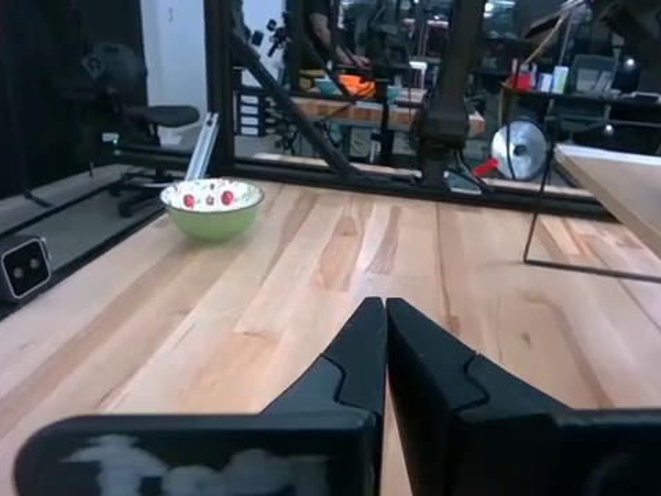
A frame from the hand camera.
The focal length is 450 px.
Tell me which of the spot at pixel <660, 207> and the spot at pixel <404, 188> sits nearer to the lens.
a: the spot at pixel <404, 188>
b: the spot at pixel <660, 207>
b
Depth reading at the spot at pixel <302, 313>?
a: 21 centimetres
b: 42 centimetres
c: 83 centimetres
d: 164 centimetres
b
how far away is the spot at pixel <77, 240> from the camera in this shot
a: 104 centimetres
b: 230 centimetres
b
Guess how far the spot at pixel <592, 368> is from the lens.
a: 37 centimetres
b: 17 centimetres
a
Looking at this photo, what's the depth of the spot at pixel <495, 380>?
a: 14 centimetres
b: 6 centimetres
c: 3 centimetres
b
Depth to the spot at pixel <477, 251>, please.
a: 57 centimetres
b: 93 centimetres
a
